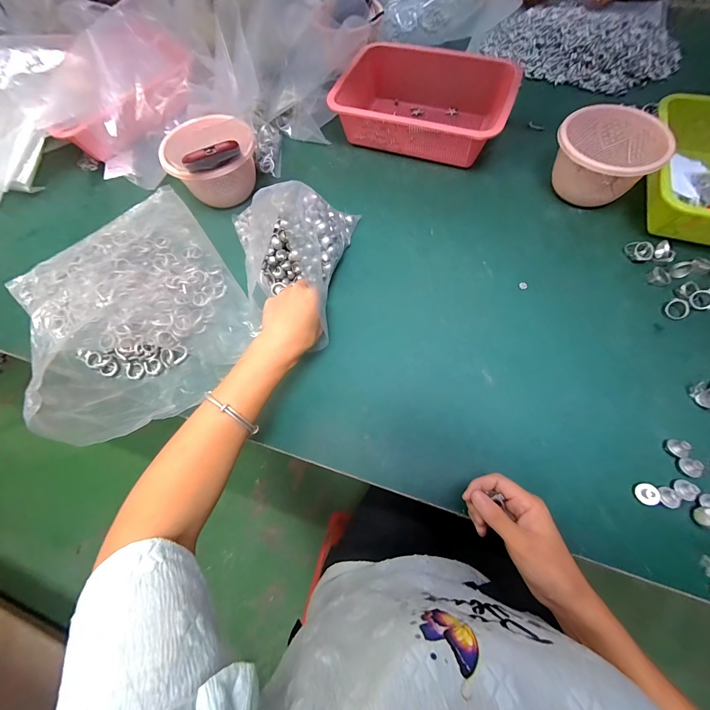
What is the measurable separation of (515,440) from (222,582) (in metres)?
0.988

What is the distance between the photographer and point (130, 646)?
7.20 inches

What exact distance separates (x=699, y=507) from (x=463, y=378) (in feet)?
0.876

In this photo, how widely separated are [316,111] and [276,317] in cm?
50.3

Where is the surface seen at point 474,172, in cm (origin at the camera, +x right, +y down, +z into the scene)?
(22.0, -33.6, 58.8)

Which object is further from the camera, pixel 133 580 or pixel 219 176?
pixel 219 176

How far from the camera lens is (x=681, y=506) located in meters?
0.336

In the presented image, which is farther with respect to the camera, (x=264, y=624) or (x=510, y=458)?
(x=264, y=624)

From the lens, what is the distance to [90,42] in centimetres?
50.1

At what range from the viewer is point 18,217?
1.939 ft

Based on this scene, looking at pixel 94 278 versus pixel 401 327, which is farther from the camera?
pixel 94 278

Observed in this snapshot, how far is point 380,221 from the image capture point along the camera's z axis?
0.544 metres

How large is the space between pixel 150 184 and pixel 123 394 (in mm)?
425

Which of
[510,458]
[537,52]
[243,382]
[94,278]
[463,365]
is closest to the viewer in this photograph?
[243,382]

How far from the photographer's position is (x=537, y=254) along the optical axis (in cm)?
49.3

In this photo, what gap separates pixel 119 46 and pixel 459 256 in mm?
665

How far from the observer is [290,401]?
41.3 centimetres

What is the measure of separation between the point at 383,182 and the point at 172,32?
18.66 inches

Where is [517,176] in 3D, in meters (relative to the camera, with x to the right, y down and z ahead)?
(0.292, -0.321, 0.577)

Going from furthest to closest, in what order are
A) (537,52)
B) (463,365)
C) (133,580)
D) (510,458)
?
1. (537,52)
2. (463,365)
3. (510,458)
4. (133,580)

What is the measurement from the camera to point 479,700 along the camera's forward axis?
0.182 meters

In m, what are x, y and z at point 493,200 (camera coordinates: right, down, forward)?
(0.241, -0.269, 0.557)

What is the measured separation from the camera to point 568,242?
496 mm
